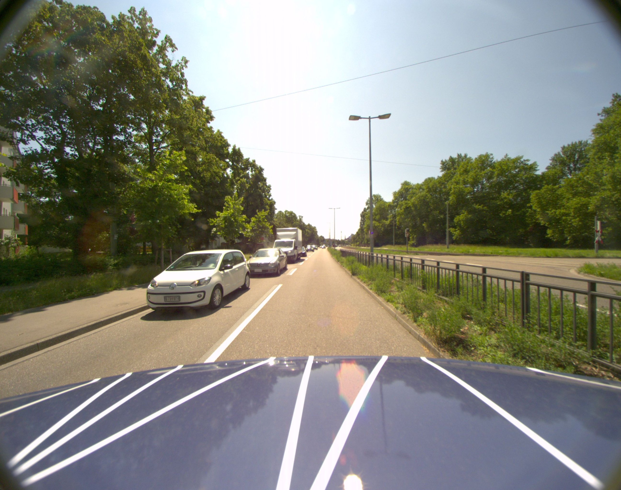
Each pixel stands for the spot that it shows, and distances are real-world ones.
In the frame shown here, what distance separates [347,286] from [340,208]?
35.7 metres

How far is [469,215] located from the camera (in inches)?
1976

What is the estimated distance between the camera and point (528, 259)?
61.6 feet

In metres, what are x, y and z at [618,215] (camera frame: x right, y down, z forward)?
(39.79, -4.17, 28.32)

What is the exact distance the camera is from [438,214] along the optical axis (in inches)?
2316

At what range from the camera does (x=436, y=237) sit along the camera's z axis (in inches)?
2396

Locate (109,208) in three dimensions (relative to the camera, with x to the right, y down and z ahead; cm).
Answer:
(-1002, -194, 1081)

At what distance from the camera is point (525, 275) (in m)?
11.2

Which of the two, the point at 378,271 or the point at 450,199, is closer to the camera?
the point at 378,271

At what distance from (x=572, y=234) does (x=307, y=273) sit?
53249 mm

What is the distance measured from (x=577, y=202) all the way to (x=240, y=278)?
4837 centimetres

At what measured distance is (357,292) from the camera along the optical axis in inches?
294

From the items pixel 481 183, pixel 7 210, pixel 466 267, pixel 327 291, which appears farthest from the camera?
pixel 481 183

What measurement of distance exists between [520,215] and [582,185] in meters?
10.2

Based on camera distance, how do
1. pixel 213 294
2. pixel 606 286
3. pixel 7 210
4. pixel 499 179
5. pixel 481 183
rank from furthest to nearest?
pixel 481 183
pixel 499 179
pixel 7 210
pixel 606 286
pixel 213 294

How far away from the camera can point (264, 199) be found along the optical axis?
127ft

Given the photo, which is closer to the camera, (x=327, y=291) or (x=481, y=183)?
(x=327, y=291)

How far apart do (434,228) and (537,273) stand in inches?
2094

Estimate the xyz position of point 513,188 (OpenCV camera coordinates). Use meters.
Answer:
(50.29, -14.57, 54.28)

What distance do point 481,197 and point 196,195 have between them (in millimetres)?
60132

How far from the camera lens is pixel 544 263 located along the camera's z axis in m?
15.7

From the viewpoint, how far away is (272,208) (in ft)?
129

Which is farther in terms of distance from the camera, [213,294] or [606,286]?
[606,286]
